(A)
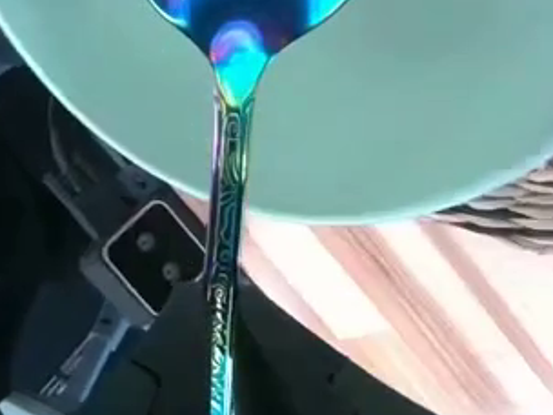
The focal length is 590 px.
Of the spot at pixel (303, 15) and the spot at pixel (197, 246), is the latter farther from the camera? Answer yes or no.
Yes
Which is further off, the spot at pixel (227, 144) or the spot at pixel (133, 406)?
The spot at pixel (227, 144) lies farther out.
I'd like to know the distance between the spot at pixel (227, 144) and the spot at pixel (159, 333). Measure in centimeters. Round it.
That's roughly 3 cm.
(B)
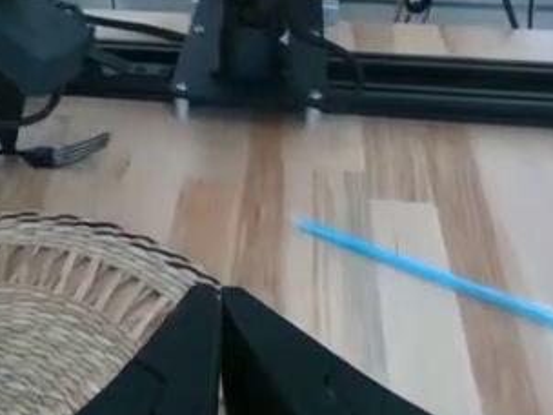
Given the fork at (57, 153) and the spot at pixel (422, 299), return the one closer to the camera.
The spot at pixel (422, 299) is the nearer one.
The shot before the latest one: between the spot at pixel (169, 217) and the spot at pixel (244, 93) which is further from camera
The spot at pixel (169, 217) is further.
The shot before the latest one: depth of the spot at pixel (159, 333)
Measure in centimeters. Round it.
8 cm from the camera.
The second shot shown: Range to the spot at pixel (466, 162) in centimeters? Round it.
About 47 cm from the camera.
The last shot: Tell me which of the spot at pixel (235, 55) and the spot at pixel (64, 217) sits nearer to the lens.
The spot at pixel (64, 217) is in front.
